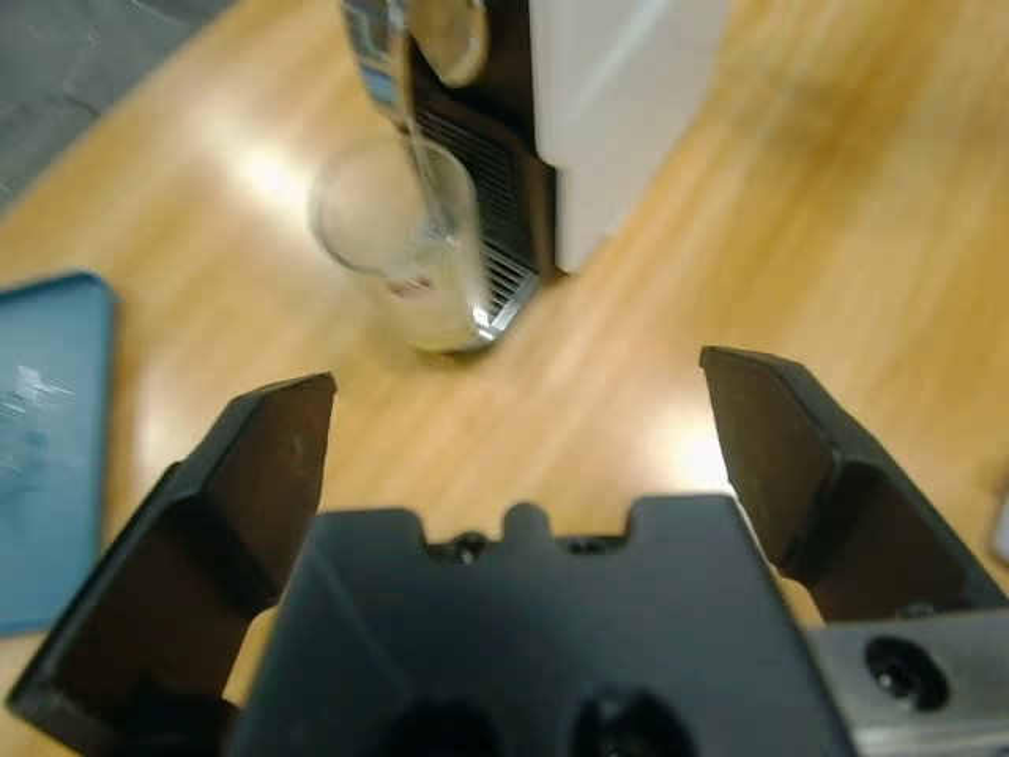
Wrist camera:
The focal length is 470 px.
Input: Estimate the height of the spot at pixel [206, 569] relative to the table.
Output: approximately 197 mm
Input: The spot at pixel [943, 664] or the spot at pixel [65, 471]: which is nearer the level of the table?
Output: the spot at pixel [65, 471]
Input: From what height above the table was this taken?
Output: approximately 274 mm
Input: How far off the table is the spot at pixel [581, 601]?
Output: approximately 222 mm
